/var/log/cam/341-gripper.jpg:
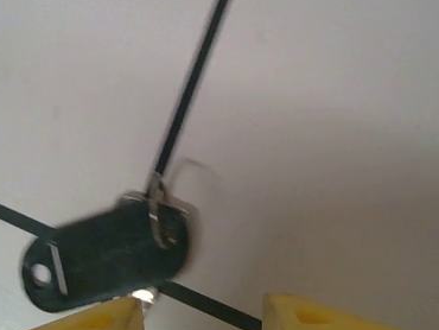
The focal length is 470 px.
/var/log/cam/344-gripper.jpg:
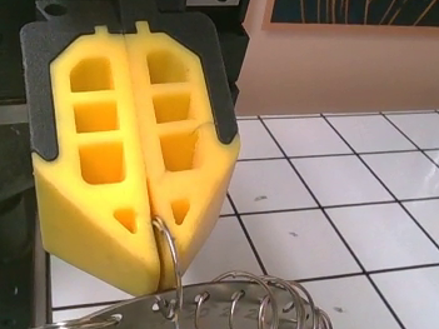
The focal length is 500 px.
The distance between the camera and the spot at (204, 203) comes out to 11.6 centimetres.
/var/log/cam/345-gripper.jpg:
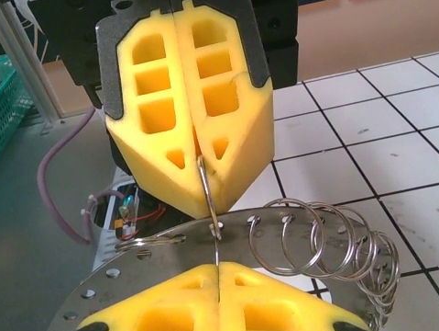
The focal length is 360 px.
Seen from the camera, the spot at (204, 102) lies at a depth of 10.6 centimetres.
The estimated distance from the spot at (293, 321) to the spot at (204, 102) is 6.3 centimetres.
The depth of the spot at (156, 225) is 43.5 centimetres.
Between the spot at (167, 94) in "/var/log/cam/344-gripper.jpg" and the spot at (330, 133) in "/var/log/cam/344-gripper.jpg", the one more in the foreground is the spot at (167, 94) in "/var/log/cam/344-gripper.jpg".
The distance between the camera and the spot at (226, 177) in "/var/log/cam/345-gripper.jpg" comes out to 10.0 centimetres.
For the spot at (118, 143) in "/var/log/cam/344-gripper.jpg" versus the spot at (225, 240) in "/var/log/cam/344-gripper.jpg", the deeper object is the spot at (225, 240) in "/var/log/cam/344-gripper.jpg".
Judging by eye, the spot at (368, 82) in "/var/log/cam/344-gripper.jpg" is 83.8 centimetres from the camera.
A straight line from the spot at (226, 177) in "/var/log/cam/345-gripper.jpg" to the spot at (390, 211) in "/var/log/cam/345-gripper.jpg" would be 35.2 centimetres long.
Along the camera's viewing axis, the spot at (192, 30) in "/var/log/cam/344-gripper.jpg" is 13.6 centimetres out.
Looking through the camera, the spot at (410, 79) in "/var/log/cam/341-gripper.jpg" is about 11.7 centimetres away.
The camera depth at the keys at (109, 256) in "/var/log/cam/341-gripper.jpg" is 12.4 centimetres.
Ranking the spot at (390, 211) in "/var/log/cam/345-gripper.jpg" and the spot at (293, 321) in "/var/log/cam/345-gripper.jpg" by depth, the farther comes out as the spot at (390, 211) in "/var/log/cam/345-gripper.jpg".
